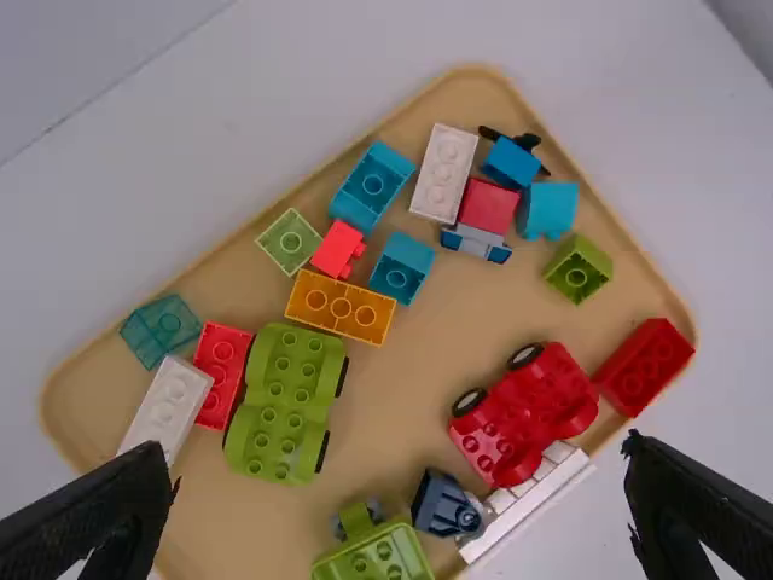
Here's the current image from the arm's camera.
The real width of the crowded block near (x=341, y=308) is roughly 3 cm.
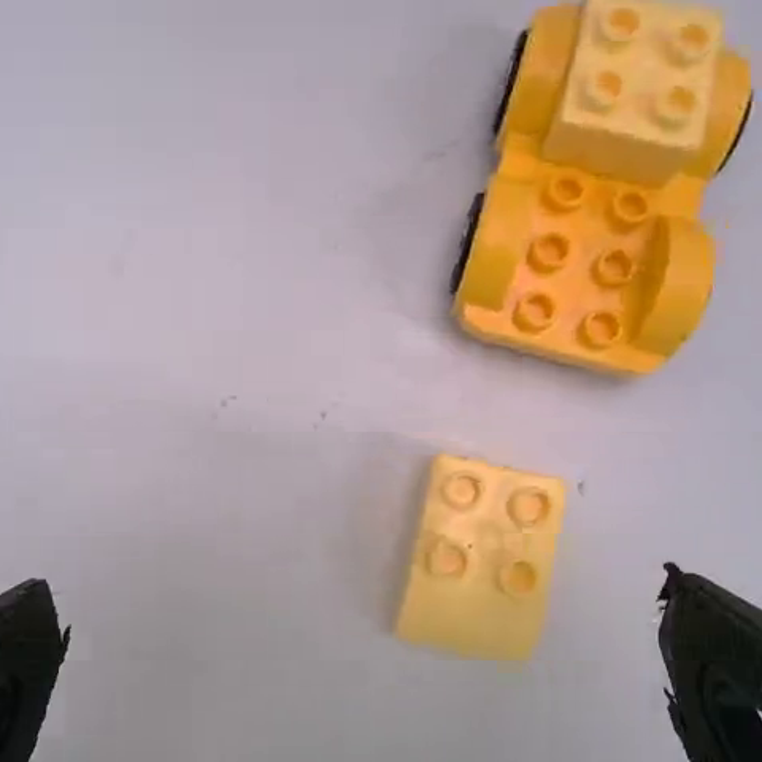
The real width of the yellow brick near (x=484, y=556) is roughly 3 cm.
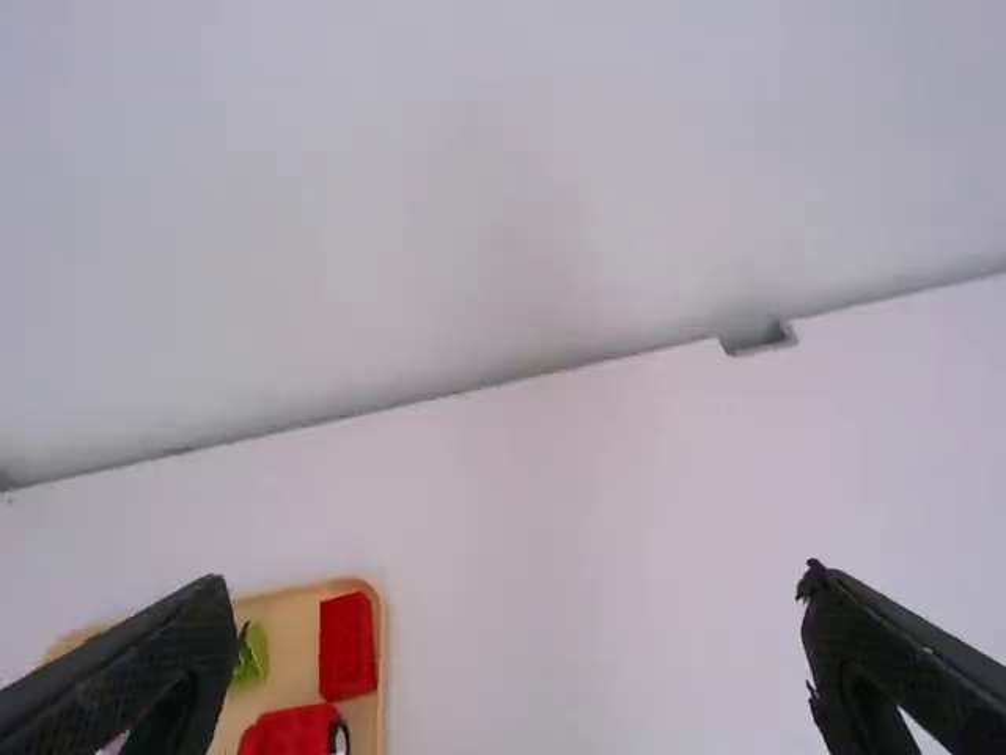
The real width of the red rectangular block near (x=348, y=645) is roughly 4 cm.
